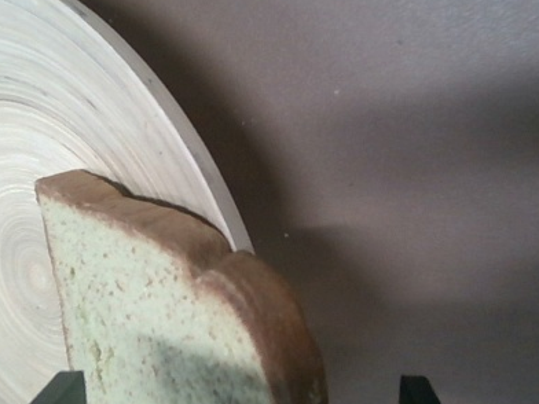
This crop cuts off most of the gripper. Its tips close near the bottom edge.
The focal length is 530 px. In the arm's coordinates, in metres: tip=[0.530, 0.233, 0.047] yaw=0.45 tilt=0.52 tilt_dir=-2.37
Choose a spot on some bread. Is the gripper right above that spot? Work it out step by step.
Bread: at (194, 351)
Going straight down, the gripper lands at: (247, 389)
Offset right in the picture ≈ -0.011 m
Offset up in the picture ≈ 0.015 m
Picture right, in the arm's axes = (cos(yaw), sin(yaw)) = (cos(0.45), sin(0.45)) = (0.900, 0.435)
Picture up, in the arm's axes = (-sin(yaw), cos(yaw)) = (-0.435, 0.900)
Move = offset right * picture right + offset up * picture up = -0.011 * (0.900, 0.435) + 0.015 * (-0.435, 0.900) = (-0.016, 0.009) m
Goal = tip + move = (0.530, 0.233) + (-0.016, 0.009) = (0.514, 0.242) m
Distance to move = sqrt((-0.016)^2 + 0.009^2) = 0.018 m
Lined up (within 0.02 m)? 0.018 < 0.02, so yes
